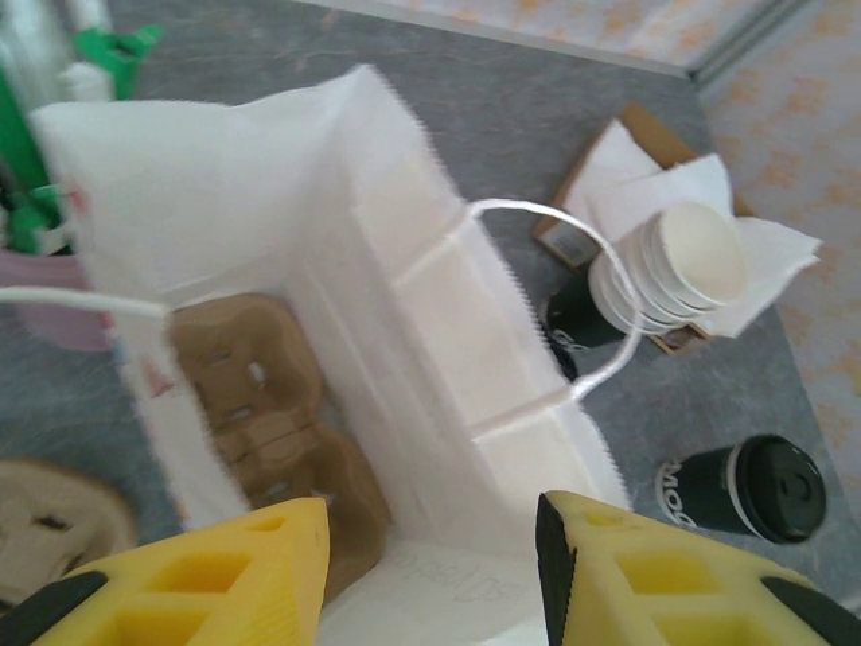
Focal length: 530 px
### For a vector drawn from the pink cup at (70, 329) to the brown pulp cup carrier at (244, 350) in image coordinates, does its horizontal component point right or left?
Right

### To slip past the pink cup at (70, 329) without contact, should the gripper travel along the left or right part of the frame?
Right

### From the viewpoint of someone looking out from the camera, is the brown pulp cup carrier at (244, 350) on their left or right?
Left

